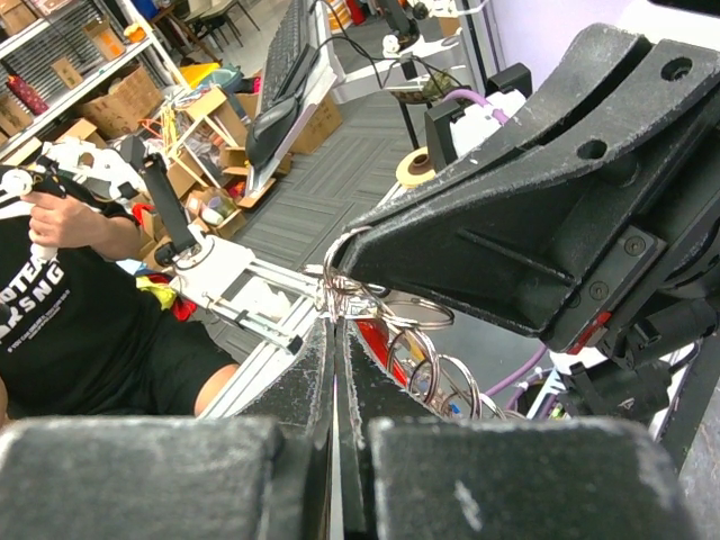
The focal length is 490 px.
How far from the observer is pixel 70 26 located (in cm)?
294.4

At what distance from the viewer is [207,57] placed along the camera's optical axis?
486.8 centimetres

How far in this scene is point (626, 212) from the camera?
15.5cm

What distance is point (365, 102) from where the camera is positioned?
126.32 inches

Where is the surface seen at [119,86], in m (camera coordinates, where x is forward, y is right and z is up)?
(3.091, -1.569, 1.202)

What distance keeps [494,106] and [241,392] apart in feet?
2.020

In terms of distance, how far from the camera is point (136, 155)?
83.9 cm

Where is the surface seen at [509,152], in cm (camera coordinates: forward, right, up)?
(15.1, 4.6, 3.6)

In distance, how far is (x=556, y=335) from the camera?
17.2 centimetres

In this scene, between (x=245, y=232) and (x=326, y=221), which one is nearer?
(x=326, y=221)

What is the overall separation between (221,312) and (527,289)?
84.1 cm

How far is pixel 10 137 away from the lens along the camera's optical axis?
2837 mm

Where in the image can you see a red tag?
(376,341)

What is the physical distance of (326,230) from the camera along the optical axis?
2.411 metres

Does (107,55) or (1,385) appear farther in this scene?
(107,55)

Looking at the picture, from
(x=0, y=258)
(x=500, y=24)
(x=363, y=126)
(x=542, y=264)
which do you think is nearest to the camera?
(x=542, y=264)

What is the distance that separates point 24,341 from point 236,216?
81.59 inches

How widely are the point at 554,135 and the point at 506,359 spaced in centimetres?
54.6
